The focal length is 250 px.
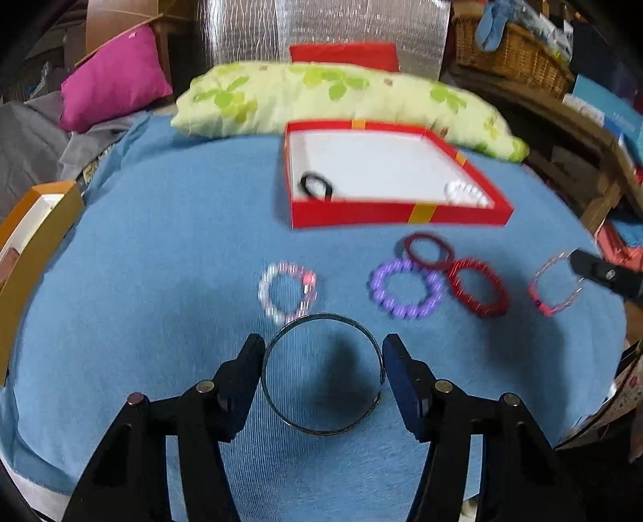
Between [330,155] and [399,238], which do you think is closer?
[399,238]

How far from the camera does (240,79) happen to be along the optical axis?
339mm

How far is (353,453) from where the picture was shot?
0.12m

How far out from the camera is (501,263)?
0.675ft

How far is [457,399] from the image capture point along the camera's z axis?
2.64 inches

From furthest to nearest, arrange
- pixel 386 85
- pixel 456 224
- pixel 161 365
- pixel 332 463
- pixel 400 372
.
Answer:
1. pixel 386 85
2. pixel 456 224
3. pixel 161 365
4. pixel 332 463
5. pixel 400 372

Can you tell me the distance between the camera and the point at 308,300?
0.567ft

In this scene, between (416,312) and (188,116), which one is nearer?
(416,312)

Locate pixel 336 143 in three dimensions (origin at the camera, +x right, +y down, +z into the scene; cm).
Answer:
(2.5, -21.0, 35.2)

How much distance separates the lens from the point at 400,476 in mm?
107

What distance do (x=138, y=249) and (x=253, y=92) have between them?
32.9 centimetres

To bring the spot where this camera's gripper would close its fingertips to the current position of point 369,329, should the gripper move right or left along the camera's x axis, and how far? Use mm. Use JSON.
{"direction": "right", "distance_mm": 33}

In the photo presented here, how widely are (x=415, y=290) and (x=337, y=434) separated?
119 millimetres

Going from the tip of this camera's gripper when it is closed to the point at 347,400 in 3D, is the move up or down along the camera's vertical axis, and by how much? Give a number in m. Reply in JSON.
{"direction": "down", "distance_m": 0.041}

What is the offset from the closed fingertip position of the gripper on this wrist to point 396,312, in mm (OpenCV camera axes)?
(53, -9, 36)

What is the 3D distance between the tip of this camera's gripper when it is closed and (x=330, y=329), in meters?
0.03

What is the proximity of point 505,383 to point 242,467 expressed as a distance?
0.626 feet

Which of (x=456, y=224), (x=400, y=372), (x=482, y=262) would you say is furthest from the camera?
(x=456, y=224)

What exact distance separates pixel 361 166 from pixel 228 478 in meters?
0.35

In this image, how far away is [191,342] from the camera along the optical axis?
152mm

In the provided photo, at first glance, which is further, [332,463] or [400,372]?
[332,463]

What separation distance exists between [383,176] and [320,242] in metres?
0.15

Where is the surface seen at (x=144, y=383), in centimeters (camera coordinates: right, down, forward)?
(-12.6, 7.6, 12.9)

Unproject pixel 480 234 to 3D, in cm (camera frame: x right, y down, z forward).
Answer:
(17.8, -4.6, 23.2)

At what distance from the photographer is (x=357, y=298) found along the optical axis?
178 millimetres

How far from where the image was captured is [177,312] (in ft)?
0.54

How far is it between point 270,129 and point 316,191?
224mm
